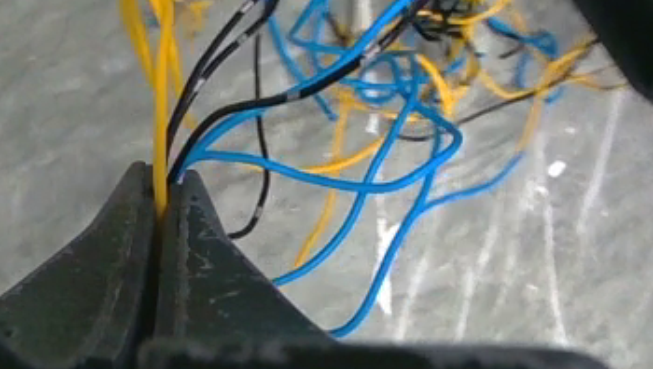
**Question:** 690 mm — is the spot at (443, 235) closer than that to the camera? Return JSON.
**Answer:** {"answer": true}

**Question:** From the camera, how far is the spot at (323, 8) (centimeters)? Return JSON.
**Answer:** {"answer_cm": 24.2}

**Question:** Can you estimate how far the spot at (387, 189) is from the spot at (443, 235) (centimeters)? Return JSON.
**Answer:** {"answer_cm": 3.3}

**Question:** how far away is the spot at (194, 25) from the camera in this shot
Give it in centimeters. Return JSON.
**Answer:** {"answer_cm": 21.9}

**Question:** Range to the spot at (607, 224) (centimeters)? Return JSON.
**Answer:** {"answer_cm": 34.9}

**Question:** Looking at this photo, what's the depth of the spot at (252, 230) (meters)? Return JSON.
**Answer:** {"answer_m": 0.248}

